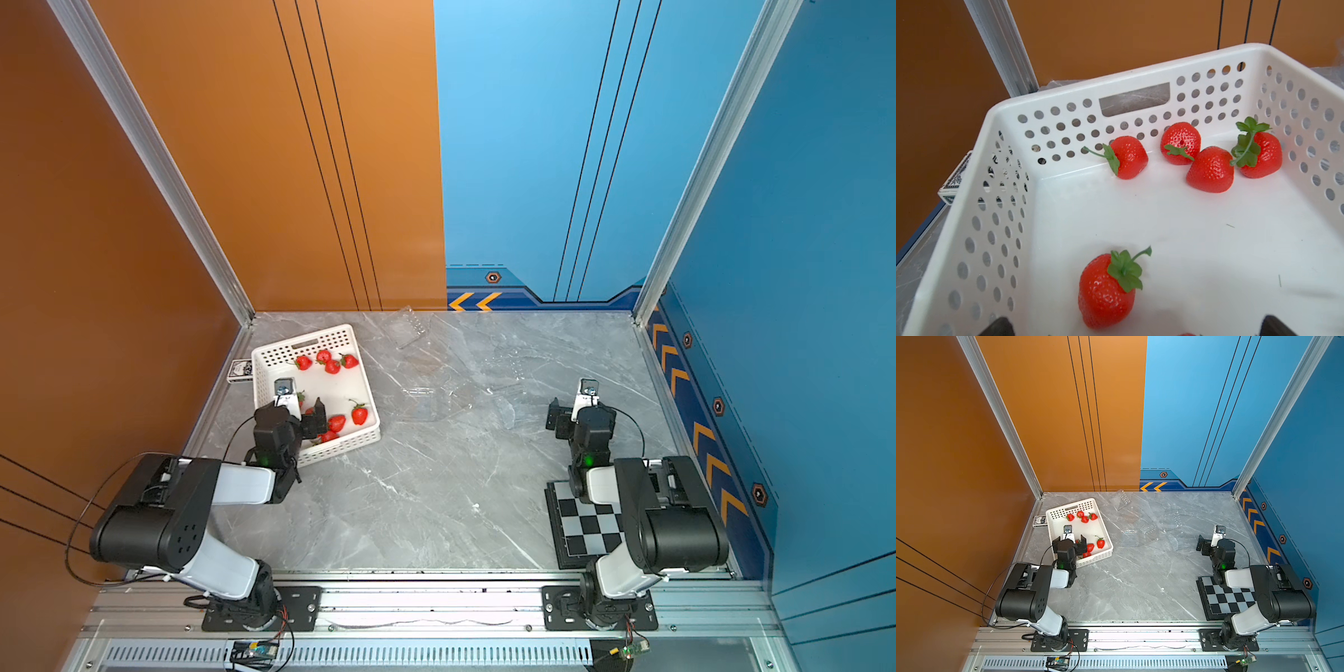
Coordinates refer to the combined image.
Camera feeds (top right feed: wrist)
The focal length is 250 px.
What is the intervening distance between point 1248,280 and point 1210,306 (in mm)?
33

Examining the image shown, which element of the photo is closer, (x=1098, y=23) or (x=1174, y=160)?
(x=1174, y=160)

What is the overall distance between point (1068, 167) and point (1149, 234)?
0.398 feet

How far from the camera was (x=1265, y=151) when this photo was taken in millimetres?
220

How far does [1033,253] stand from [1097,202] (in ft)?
0.231

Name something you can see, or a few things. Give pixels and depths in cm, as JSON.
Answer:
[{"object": "white perforated basket", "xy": [1136, 75], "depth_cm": 24.0}, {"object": "strawberries", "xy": [1210, 169], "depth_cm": 22.1}]

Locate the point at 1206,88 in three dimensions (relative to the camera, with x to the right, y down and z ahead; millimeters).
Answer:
(87, -74, 254)

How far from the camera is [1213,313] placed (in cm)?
15.9

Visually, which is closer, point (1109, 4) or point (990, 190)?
point (990, 190)

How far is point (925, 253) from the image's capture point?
243 mm

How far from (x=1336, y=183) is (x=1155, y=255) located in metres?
0.145

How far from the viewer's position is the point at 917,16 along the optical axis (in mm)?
312

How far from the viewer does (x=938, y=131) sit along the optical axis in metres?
0.327

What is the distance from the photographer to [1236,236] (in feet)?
0.640

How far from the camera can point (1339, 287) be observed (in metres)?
0.154

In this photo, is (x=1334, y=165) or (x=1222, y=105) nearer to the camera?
(x=1334, y=165)

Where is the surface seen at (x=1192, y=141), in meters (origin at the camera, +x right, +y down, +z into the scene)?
(0.071, -0.024, 0.247)

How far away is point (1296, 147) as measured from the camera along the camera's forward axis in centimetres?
21.4
